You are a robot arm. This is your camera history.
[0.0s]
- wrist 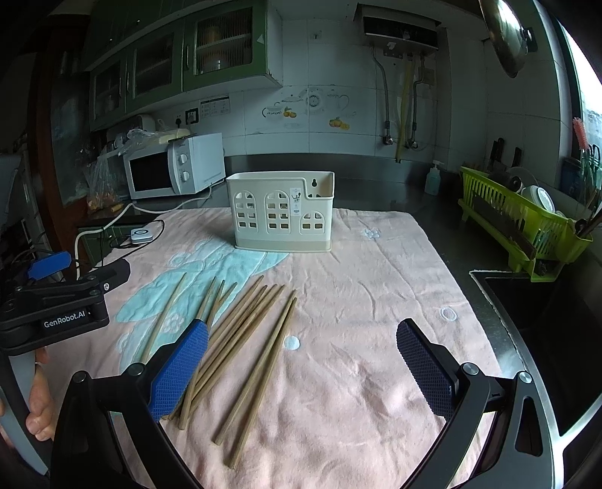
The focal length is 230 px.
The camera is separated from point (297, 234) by 0.431m.
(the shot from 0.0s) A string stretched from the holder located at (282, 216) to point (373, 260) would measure 0.185m.
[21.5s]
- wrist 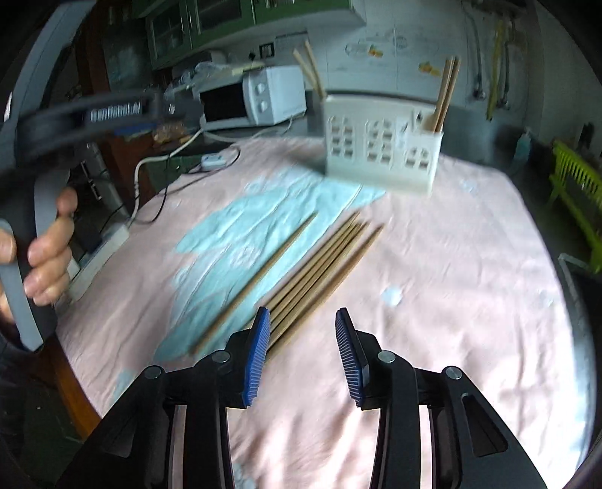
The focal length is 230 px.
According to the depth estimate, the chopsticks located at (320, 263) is 0.253m from the camera.
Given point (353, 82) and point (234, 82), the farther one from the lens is point (353, 82).
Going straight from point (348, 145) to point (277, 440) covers 0.388m.
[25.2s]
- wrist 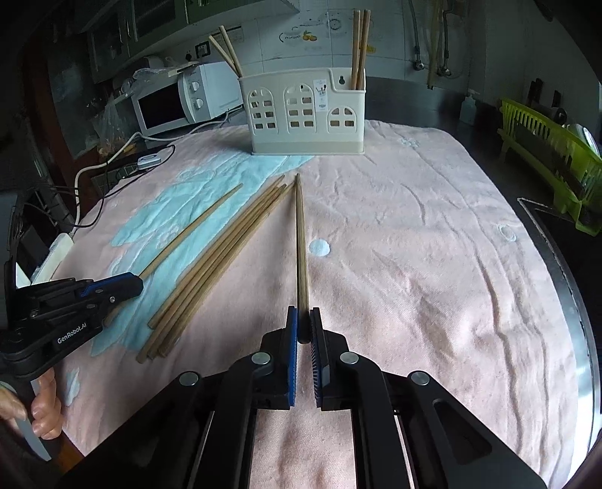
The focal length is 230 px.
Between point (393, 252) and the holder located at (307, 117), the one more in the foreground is point (393, 252).
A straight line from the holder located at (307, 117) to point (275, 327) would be 0.304m long.
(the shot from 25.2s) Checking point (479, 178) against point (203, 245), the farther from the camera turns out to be point (479, 178).
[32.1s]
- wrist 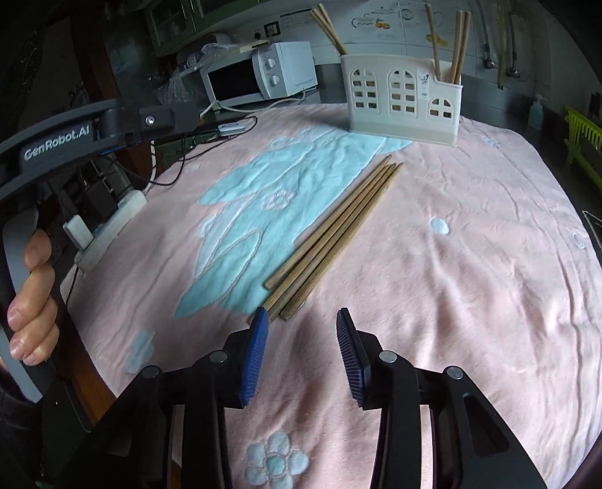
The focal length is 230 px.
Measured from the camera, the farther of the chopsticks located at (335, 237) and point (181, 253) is point (181, 253).
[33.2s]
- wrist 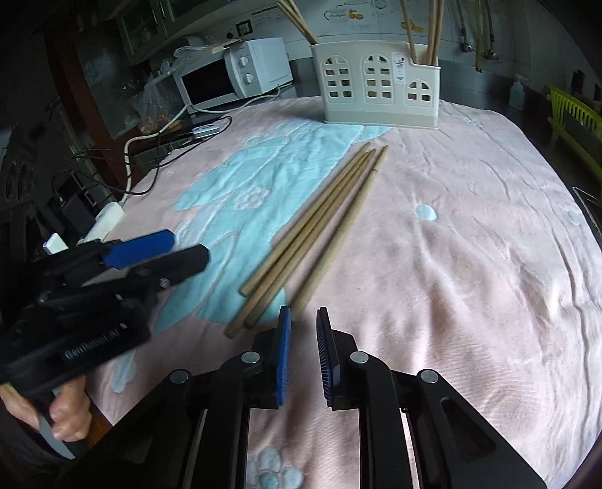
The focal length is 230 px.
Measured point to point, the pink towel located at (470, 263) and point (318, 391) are 0.136m apart.
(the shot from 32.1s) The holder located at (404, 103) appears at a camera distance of 0.275m.
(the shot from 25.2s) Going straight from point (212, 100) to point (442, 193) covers 0.868m.
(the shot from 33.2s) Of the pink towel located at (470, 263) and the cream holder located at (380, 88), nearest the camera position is the pink towel.
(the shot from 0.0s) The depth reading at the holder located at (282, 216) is 0.415m.
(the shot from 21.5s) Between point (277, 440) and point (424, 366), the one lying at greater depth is point (424, 366).
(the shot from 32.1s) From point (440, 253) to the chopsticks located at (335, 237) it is 0.092m.
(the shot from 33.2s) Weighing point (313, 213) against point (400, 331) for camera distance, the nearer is point (400, 331).
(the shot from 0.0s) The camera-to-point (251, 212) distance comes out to 0.419m.
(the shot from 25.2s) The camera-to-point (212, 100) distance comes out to 0.706m.
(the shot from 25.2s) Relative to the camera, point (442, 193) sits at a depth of 0.252m.
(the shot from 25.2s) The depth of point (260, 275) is 0.191m.
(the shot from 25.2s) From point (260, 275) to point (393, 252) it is 0.117m.
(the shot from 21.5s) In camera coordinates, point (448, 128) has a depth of 0.777m.
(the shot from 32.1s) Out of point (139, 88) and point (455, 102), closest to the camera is point (455, 102).
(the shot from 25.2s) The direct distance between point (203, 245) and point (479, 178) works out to 0.417m.
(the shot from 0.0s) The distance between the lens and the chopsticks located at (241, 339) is 0.265m.
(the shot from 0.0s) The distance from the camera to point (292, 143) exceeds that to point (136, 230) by 0.555m.
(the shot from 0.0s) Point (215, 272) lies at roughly 0.393m from the camera.
